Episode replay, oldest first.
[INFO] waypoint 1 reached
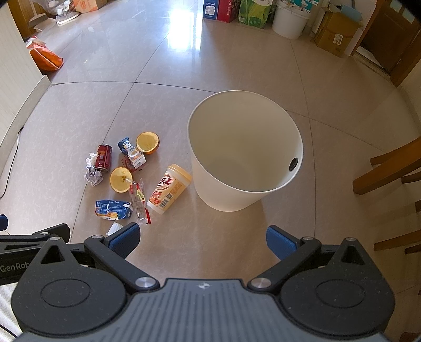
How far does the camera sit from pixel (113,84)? Approximately 26.9 in.
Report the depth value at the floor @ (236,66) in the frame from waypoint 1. Approximately 30.8 in.
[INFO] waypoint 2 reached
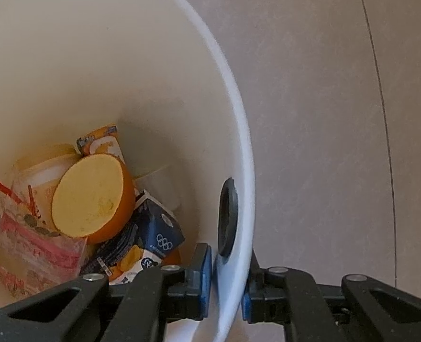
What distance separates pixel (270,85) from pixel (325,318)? Approximately 14.0 in.
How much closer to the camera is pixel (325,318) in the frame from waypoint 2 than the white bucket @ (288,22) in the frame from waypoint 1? 30.7 in.
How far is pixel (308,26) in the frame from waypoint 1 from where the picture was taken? Approximately 36.8 in.
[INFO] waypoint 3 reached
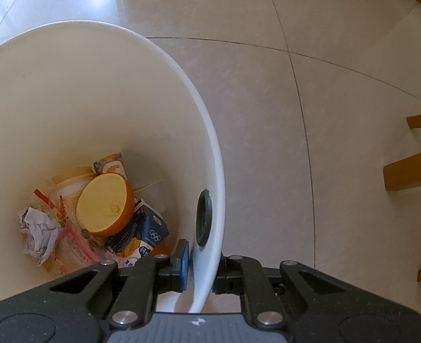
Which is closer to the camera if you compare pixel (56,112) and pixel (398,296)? Pixel (56,112).
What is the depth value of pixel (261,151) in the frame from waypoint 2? Approximately 15.1 in.
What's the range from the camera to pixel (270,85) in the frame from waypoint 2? Approximately 15.5 in.
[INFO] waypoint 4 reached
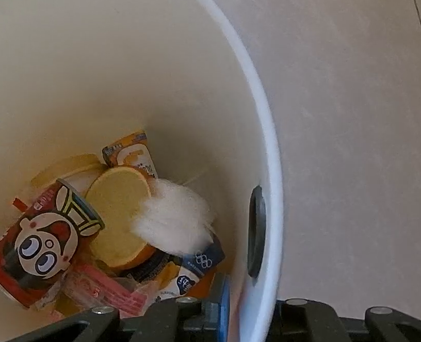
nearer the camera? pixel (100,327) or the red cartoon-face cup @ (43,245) Pixel (100,327).
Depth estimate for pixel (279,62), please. Approximately 15.1 in.
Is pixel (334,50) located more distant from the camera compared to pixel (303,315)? Yes.
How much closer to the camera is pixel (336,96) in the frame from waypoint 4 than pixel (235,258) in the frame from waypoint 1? 4.8 in.
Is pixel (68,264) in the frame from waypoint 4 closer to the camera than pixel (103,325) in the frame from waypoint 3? No.
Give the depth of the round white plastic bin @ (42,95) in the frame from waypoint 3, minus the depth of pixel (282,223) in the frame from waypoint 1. -15.1 in.
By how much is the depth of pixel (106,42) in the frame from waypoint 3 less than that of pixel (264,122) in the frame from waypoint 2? 10.3 in.
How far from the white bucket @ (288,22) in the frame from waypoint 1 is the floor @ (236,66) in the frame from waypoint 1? Approximately 23.1 in.
